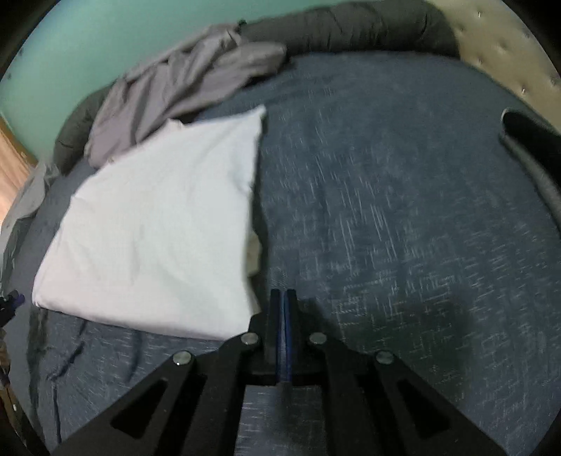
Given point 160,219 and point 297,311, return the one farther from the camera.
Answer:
point 160,219
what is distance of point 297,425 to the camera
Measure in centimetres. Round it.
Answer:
10
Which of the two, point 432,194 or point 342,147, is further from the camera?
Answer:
point 342,147
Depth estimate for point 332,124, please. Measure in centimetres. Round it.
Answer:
24
